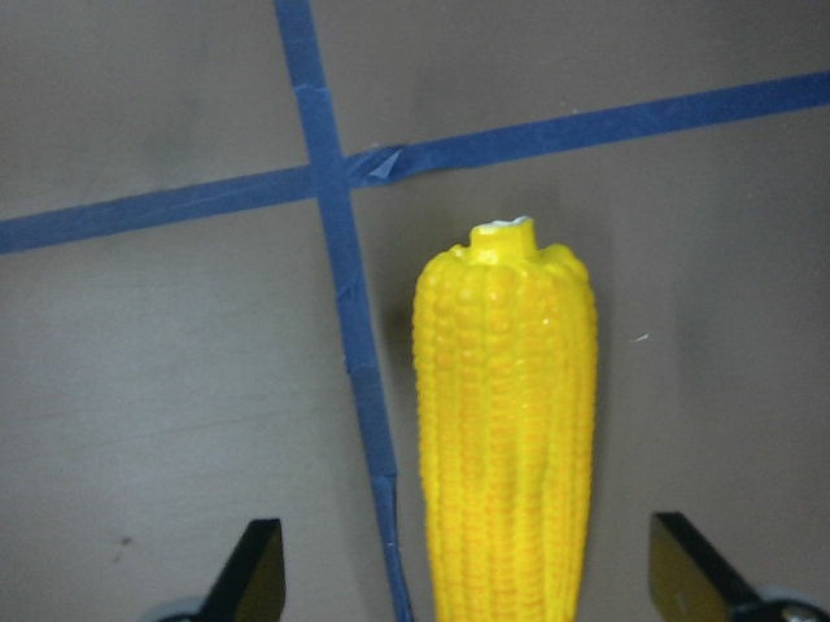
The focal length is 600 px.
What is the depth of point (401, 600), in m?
0.22
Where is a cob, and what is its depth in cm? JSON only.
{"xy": [506, 439], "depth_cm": 15.7}
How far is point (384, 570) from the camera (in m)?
0.22
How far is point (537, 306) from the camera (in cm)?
15.3
